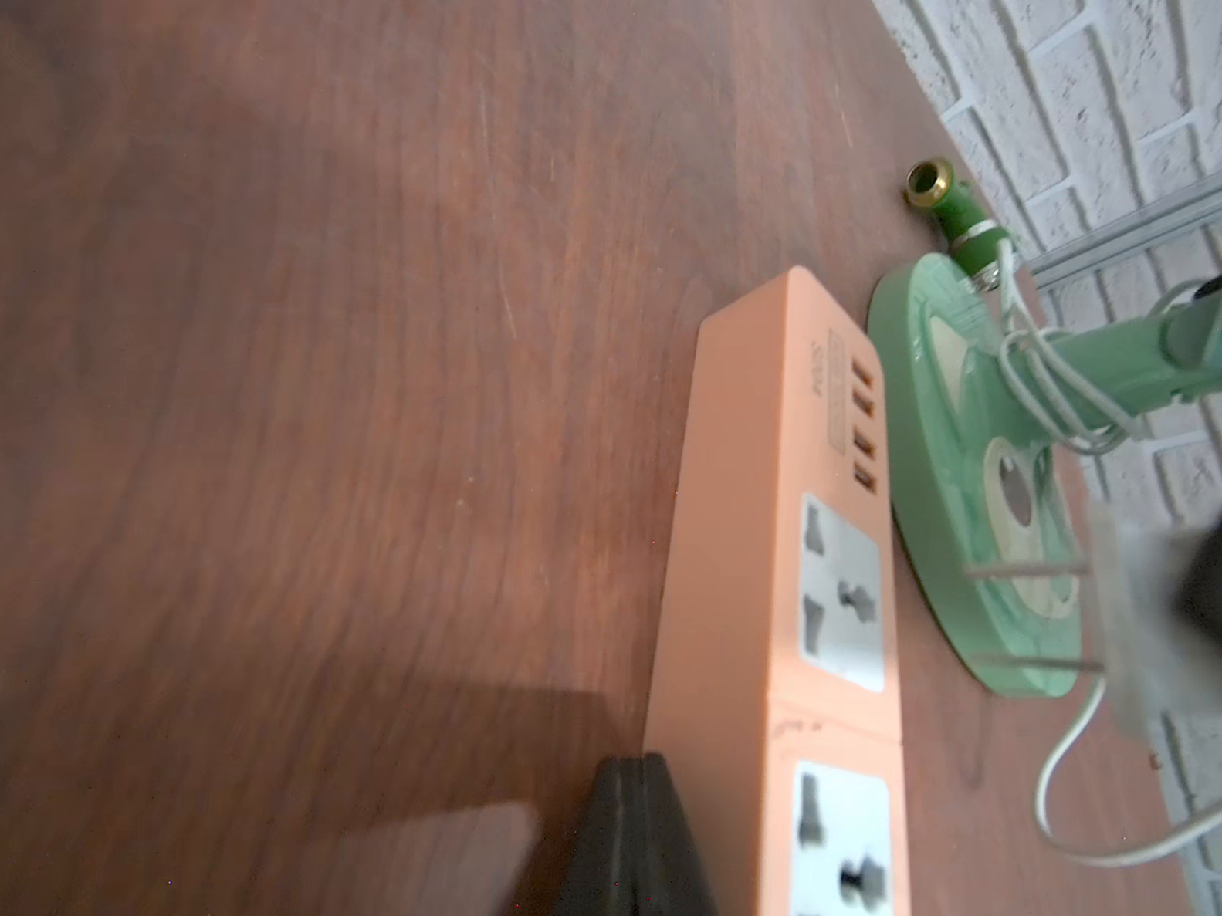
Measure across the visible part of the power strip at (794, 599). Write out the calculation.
Actual span ≈ 4.9 cm
Endpoints: (662, 606), (892, 594)
Span in the image = √((892 − 662)² + (606 − 594)²) = 230 px
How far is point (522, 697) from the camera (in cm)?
8.7
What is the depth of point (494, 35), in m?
0.117
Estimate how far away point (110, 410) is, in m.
0.062
